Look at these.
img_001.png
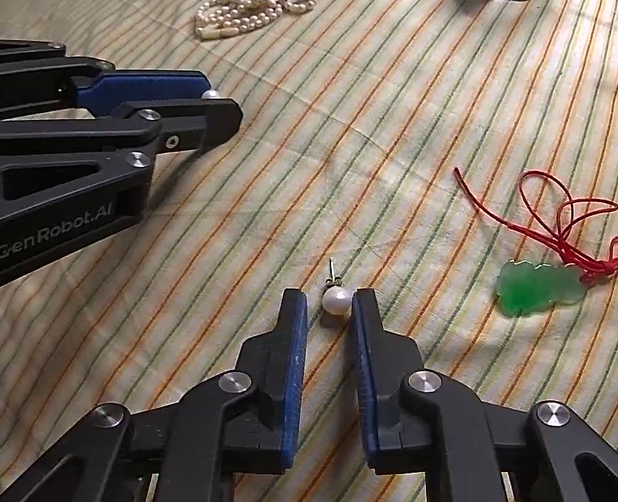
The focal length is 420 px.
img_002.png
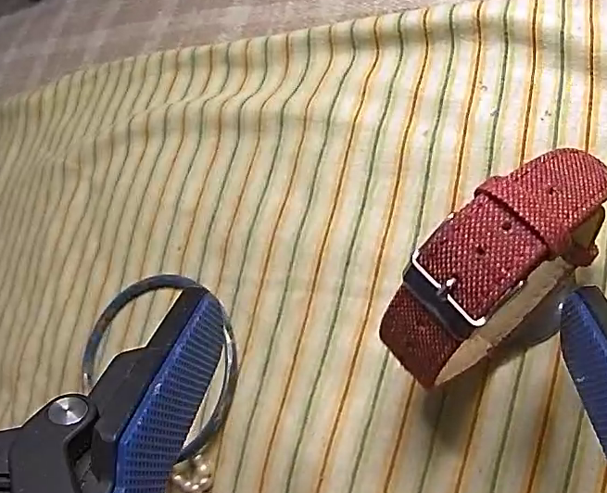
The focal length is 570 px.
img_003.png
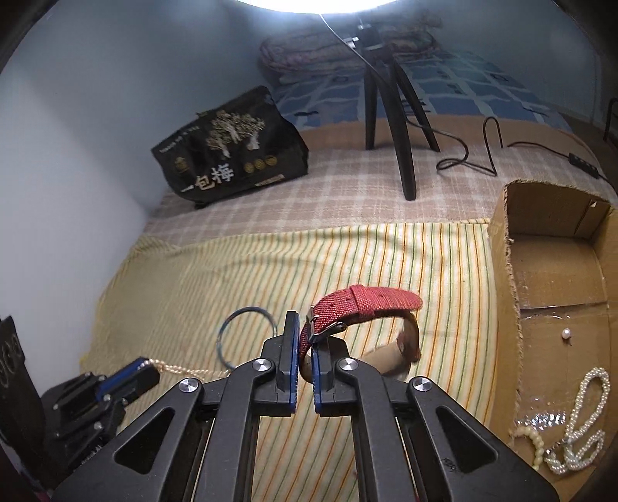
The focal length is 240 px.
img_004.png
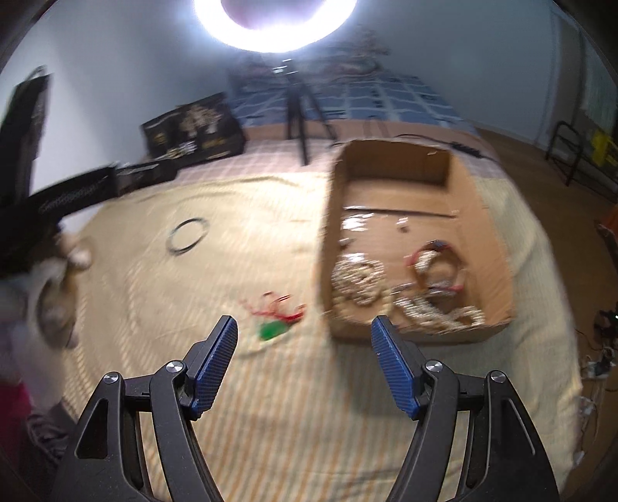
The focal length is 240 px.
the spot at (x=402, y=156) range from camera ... 30.4cm
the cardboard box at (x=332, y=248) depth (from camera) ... 23.2cm
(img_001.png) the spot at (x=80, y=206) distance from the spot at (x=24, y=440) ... 11.9cm
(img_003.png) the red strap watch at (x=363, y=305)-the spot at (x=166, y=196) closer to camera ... the red strap watch at (x=363, y=305)
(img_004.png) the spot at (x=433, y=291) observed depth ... 18.8cm
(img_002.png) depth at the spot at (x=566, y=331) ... 11.0cm
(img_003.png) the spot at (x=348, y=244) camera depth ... 23.7cm
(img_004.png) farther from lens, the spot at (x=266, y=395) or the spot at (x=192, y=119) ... the spot at (x=192, y=119)
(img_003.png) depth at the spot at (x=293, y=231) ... 28.2cm
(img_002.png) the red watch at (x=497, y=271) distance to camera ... 10.1cm
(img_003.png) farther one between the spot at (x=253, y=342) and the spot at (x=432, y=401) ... the spot at (x=253, y=342)
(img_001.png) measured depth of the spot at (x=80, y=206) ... 8.6cm
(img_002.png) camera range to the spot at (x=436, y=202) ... 16.5cm
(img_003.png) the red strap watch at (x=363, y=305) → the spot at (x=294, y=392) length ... 4.0cm
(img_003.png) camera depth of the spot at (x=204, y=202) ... 39.3cm
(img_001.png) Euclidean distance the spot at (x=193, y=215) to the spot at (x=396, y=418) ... 10.5cm
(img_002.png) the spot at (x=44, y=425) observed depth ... 7.8cm
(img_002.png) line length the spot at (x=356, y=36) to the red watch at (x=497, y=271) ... 12.3cm
